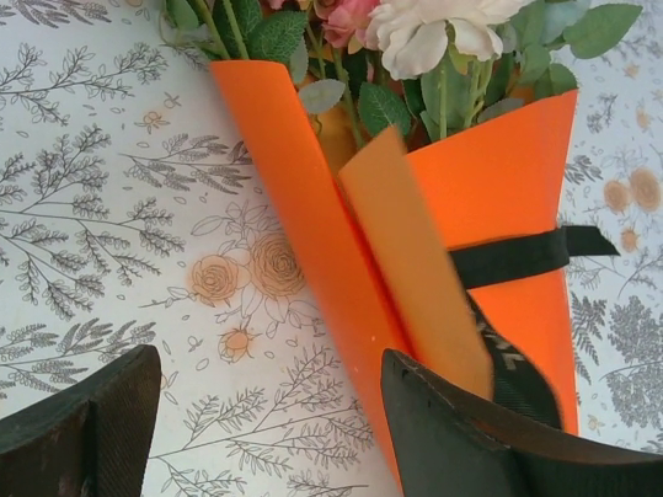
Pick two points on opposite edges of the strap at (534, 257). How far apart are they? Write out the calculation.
Physical size ≈ 2.3 cm
Edges: (530, 236), (538, 273)
Apparent size = √((538 − 530)² + (273 − 236)²) = 38 px
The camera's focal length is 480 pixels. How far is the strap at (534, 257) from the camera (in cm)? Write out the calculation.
Distance = focal length × physical size ÷ apparent size = 480 × 2.3 ÷ 38 = 29.1 cm
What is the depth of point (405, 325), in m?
0.23
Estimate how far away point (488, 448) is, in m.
0.07
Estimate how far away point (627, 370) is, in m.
0.39
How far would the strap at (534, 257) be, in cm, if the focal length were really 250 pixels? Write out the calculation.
Distance = focal length × physical size ÷ apparent size = 250 × 2.3 ÷ 38 = 15.1 cm
